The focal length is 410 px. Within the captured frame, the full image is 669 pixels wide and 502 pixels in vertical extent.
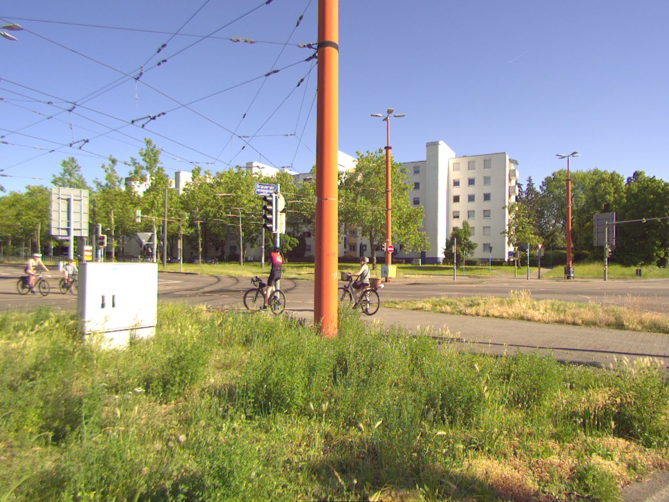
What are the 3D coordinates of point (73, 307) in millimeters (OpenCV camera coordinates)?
(-4165, 862, 6733)

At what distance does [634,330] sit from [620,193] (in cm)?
6536

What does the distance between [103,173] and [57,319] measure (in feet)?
165

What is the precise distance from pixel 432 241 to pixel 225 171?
3570 cm

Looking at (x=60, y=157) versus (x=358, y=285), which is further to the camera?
(x=60, y=157)

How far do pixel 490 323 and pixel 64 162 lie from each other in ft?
205

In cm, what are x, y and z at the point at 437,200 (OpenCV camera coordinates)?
(1760, -839, 6998)

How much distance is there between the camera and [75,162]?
56394mm

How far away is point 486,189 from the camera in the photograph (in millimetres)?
69893

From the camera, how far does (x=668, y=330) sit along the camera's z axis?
874cm

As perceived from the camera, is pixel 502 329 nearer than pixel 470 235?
Yes

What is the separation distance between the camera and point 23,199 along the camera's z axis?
204ft

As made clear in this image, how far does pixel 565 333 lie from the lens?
8.23 meters

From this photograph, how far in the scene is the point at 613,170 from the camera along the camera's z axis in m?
74.4

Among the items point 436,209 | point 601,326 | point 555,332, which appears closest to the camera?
point 555,332

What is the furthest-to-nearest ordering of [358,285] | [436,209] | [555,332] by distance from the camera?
1. [436,209]
2. [358,285]
3. [555,332]

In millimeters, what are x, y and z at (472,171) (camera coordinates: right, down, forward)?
(24102, -13264, 71053)

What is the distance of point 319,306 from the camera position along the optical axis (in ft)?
24.9

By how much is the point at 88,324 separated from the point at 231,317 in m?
2.33

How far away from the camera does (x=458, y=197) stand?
237 ft

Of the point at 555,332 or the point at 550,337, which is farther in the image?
the point at 555,332

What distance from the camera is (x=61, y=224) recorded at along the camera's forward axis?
29982 millimetres

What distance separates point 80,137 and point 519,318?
49.0 feet
